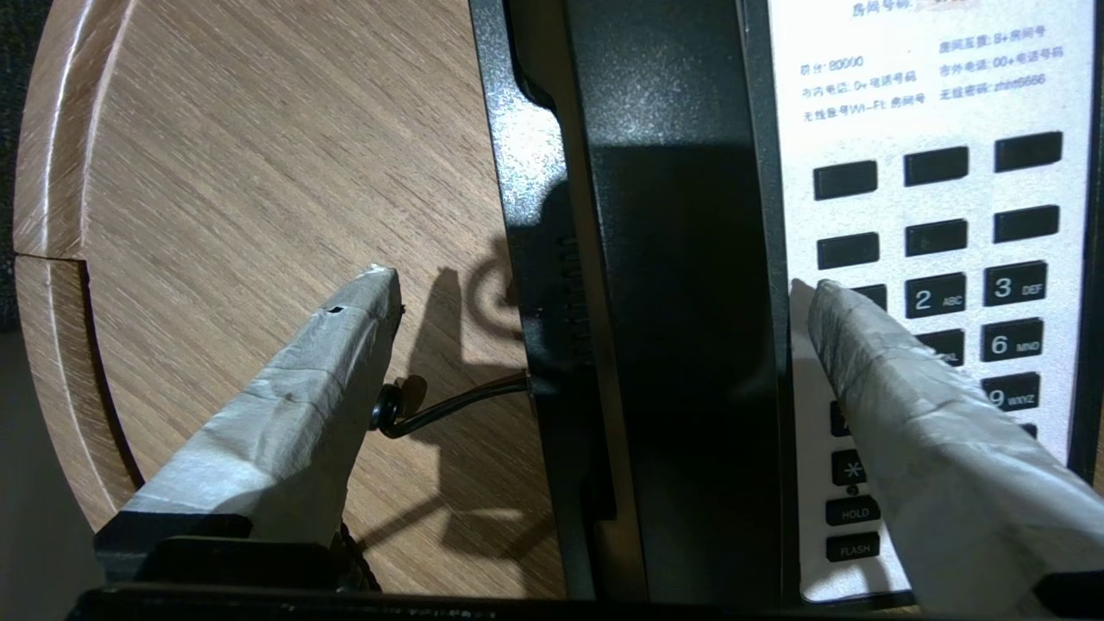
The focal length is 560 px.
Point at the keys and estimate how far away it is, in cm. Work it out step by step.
Location: (937, 297)
Edges: (906, 300), (965, 291)
Span in pixels = √((965 − 906)² + (300 − 291)²) = 60 px
Real span ≈ 1.4 cm
Distance = focal length × real span ÷ span in pixels = 560 × 1.4 ÷ 60 = 13.1 cm
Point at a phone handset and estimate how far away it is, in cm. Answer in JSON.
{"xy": [682, 301], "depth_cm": 11.5}
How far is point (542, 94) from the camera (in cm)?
12.9
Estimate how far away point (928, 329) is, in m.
0.137
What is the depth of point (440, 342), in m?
0.192
